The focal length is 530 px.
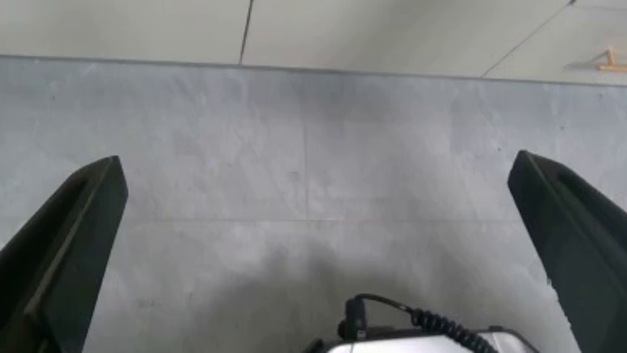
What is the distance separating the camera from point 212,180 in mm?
860

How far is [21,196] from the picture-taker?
0.787 m

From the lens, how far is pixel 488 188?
966 millimetres

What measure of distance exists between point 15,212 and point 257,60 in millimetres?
447

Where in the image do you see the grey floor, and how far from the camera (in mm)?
(300, 174), 896 mm

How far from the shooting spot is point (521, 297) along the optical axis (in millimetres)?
919

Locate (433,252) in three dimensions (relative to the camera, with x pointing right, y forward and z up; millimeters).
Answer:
(208, 908, -134)

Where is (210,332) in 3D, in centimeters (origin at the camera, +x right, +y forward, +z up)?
(-16.0, 79.6, -24.6)

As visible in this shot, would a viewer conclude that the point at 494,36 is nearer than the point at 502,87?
Yes

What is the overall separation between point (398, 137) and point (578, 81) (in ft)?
1.133

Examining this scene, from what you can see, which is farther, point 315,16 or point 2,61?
point 2,61

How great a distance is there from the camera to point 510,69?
0.896m

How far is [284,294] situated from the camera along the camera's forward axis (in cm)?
83.5

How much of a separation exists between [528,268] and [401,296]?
0.803 ft

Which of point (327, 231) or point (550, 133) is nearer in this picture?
point (327, 231)

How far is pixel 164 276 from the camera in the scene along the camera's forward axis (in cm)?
80.4

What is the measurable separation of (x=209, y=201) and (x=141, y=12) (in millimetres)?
321

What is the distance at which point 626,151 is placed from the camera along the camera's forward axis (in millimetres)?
1063
